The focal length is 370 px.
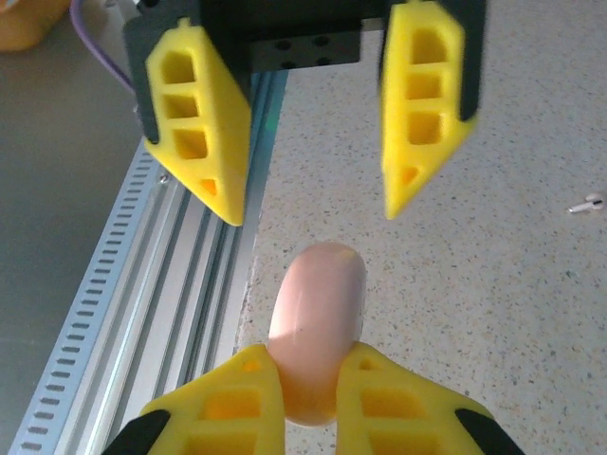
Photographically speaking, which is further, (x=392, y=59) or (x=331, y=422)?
(x=392, y=59)

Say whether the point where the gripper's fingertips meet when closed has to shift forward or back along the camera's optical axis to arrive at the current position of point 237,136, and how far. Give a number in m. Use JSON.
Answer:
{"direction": "forward", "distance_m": 0.038}

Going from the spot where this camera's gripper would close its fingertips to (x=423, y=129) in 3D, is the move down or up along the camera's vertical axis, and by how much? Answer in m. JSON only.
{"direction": "up", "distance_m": 0.066}

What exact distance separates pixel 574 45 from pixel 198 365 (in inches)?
21.77

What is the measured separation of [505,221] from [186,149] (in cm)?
31.7

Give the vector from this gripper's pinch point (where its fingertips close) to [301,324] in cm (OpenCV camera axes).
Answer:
(-0.2, -1.4, -1.1)

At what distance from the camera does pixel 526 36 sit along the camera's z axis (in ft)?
1.520

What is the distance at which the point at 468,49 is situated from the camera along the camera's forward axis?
10.4 cm

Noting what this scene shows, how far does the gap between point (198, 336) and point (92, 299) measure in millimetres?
121

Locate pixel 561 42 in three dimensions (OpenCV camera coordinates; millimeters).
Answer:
(314, -232, 450)

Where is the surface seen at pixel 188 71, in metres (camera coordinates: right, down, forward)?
(-0.037, -0.051, 0.118)

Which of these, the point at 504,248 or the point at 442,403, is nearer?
the point at 442,403

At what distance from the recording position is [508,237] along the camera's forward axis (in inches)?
13.19

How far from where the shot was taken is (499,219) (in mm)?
345

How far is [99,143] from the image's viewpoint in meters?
0.470

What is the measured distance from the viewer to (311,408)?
0.269 feet

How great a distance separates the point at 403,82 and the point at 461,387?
0.833 feet

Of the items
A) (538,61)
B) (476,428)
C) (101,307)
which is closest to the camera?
(476,428)

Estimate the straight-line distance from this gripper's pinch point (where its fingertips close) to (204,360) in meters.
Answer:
0.252

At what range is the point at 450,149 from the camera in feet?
0.367

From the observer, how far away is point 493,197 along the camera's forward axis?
357 mm

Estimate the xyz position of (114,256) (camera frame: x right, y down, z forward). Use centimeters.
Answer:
(-19.7, 2.6, 38.1)

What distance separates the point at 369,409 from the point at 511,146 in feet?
1.290

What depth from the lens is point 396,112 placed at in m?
0.110

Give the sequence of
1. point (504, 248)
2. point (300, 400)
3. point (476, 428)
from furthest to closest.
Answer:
point (504, 248)
point (300, 400)
point (476, 428)

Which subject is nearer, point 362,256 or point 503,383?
point 503,383

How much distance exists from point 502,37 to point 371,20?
0.426 meters
